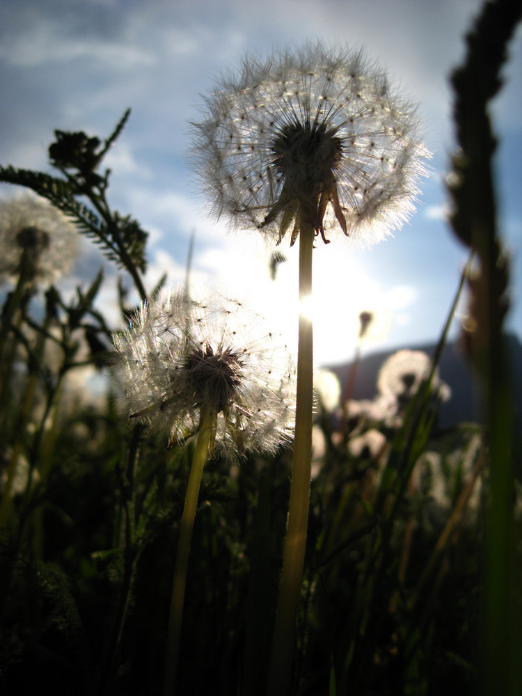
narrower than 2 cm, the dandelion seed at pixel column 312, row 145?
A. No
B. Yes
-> A
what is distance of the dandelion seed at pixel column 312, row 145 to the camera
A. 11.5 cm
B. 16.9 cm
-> A
